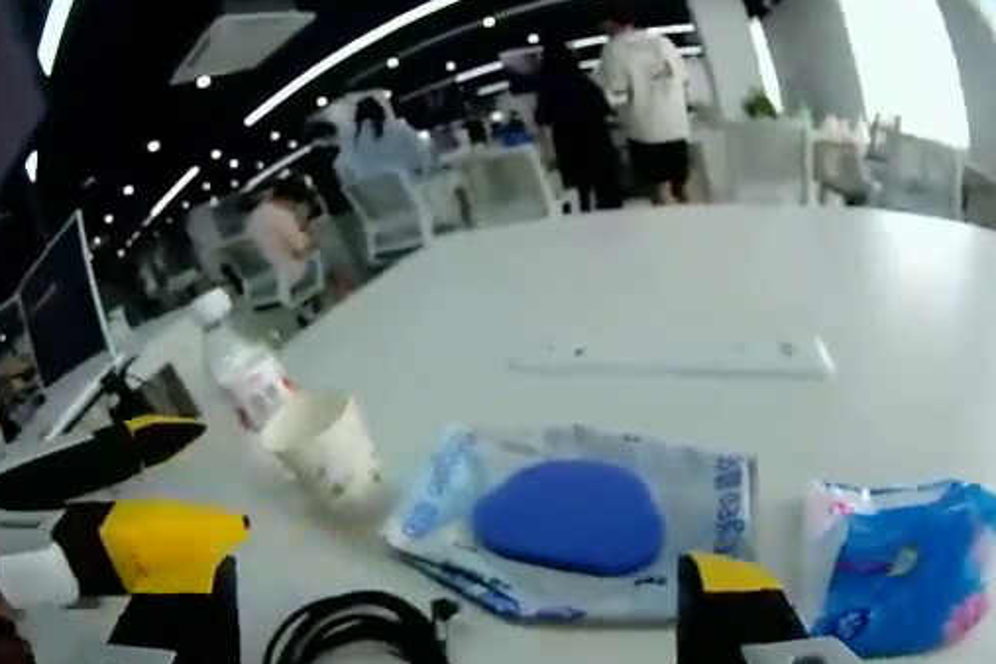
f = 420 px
> Should a rope on the paper cup seen at (325, 437) be pulled leftwards to centre it in the frame?
No
> In a left-right mirrored copy of this photo, which side shows the plastic bottle seen at (246, 370), right or left?
Right
